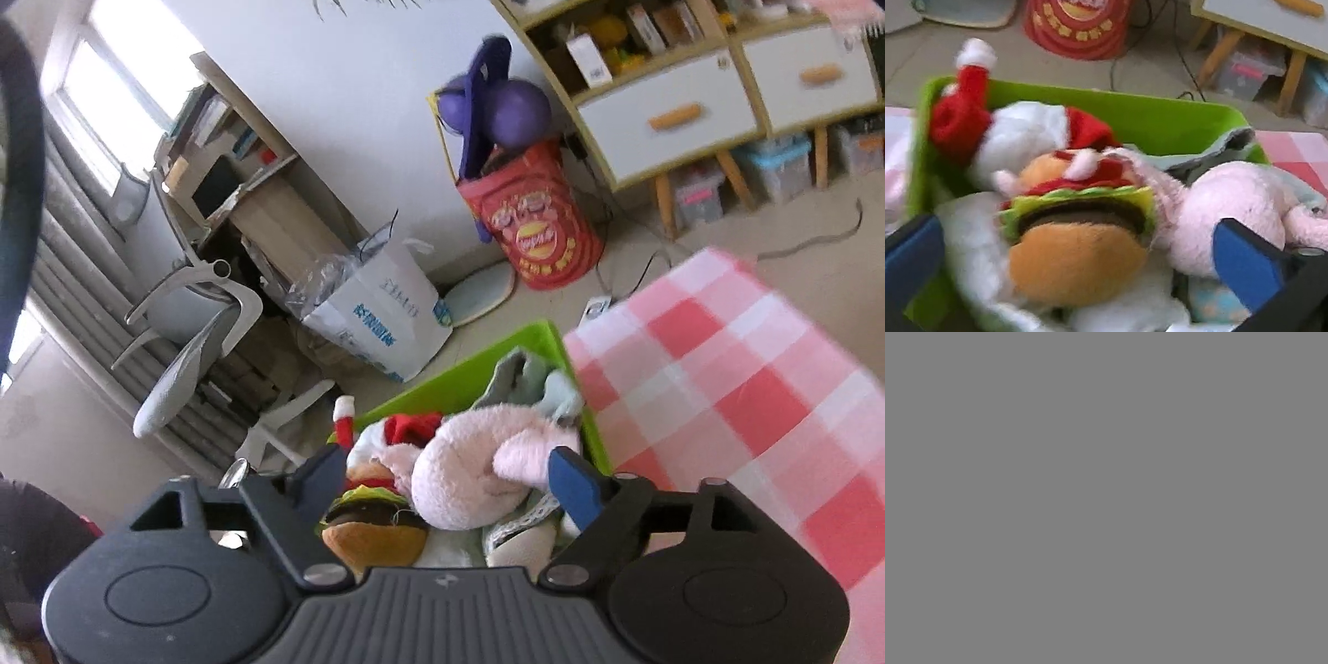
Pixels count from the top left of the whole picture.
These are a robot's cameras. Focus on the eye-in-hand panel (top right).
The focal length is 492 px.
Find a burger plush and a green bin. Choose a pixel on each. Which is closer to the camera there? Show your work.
Burger plush: at (1082, 240), depth ≈ 20.7 cm
Green bin: at (1147, 114), depth ≈ 36.9 cm
Compare the depths: 20.7 < 36.9
Closer: burger plush
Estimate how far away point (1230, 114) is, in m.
0.380
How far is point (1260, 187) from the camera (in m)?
0.238
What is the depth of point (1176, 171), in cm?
30.2
